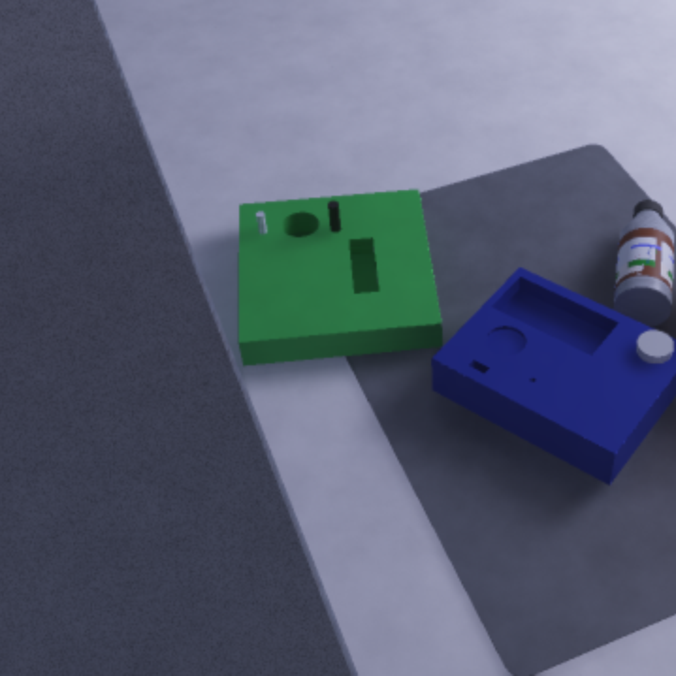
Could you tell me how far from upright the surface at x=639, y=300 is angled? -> Roughly 0 deg
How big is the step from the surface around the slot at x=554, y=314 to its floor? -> Roughly 0.018 m
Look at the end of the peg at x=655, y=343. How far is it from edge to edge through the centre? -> Roughly 0.031 m
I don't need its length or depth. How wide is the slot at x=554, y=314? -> Roughly 0.049 m
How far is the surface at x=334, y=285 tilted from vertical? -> Roughly 90 deg
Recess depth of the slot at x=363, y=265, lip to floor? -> Roughly 0.020 m
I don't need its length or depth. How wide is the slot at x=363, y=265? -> Roughly 0.024 m
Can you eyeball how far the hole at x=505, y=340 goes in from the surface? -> Roughly 0.004 m
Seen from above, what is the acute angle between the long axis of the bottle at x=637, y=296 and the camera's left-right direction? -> Roughly 77 deg
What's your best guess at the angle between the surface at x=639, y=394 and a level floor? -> Roughly 0 deg
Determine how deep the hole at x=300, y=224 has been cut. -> Roughly 0.026 m
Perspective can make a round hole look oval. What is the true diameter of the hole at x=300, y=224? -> Roughly 0.038 m
